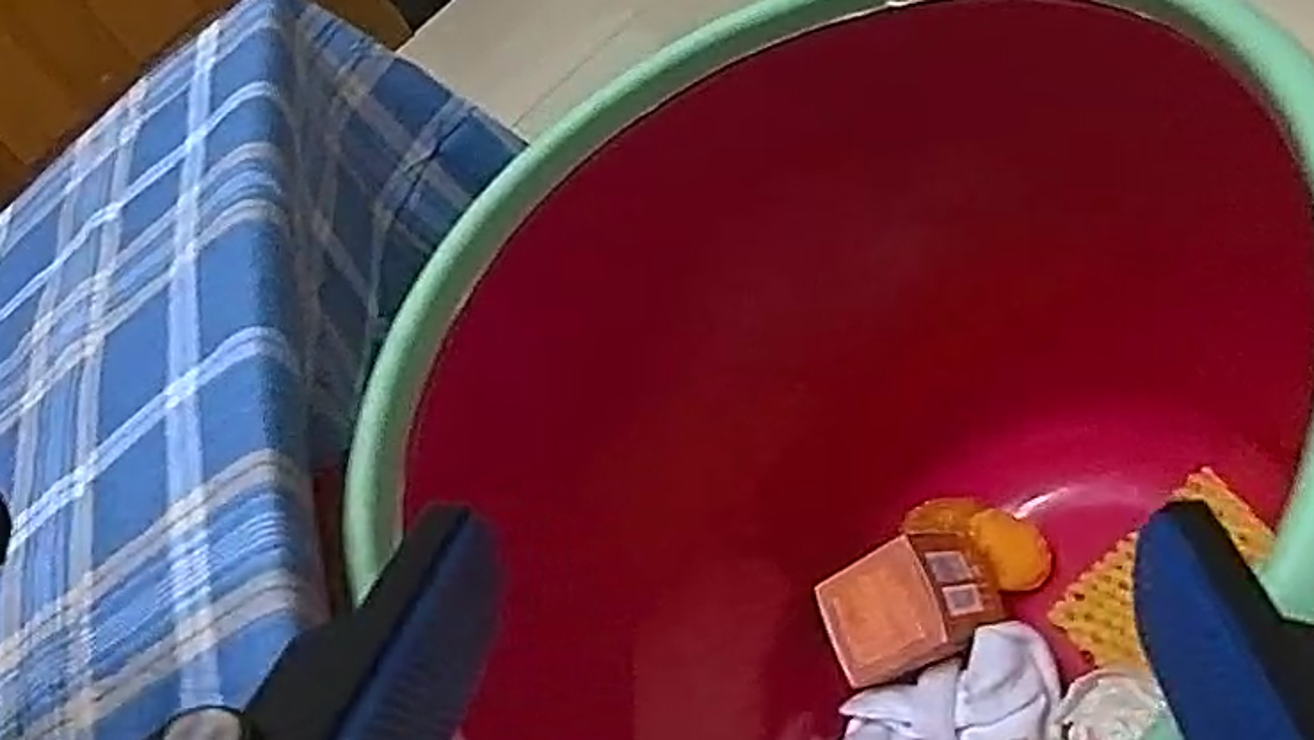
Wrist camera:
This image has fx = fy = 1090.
How broad is the small orange box?
6.4 cm
what depth is the small orange box at
38.2 cm
